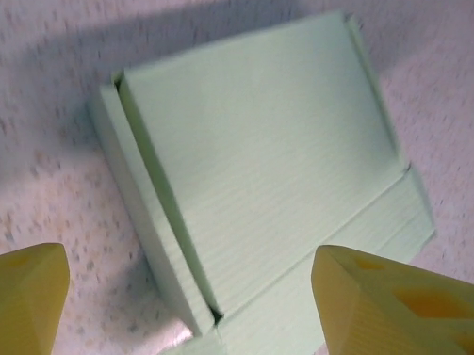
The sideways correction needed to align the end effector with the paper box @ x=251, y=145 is 1.0 in right.
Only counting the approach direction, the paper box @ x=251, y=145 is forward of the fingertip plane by 2.8 in.
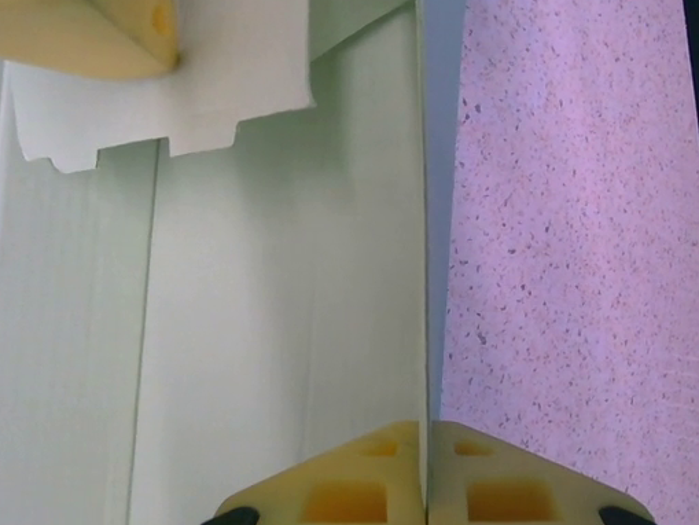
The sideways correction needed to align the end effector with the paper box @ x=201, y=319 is 2.4 in left.
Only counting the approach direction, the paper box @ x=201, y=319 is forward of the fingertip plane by 2.1 in.
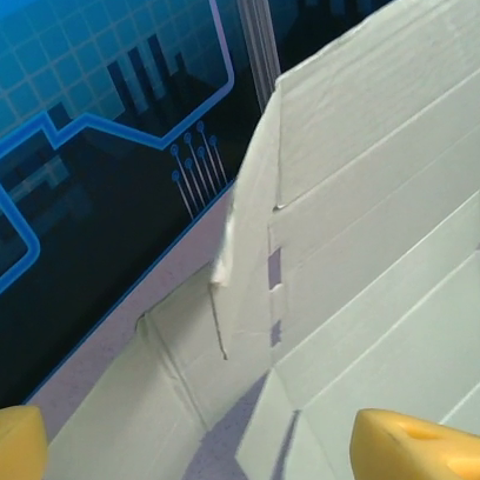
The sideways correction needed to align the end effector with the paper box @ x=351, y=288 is 2.7 in right.
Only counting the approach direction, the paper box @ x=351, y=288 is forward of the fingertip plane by 4.5 in.
